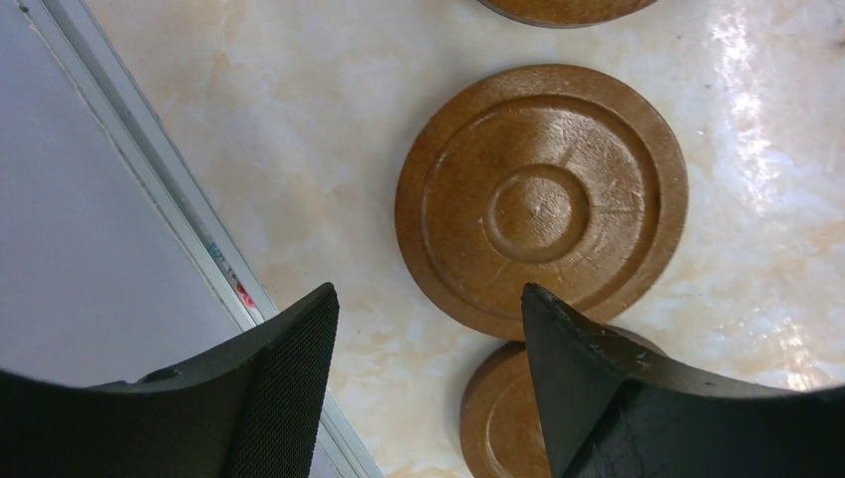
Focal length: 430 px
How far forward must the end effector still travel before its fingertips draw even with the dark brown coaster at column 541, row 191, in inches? Around 1.6 in forward.
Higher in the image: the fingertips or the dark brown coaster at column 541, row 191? The dark brown coaster at column 541, row 191 is higher in the image.
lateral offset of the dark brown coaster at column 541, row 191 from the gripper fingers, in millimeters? From here, 43 mm to the right.
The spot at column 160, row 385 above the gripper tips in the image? No.
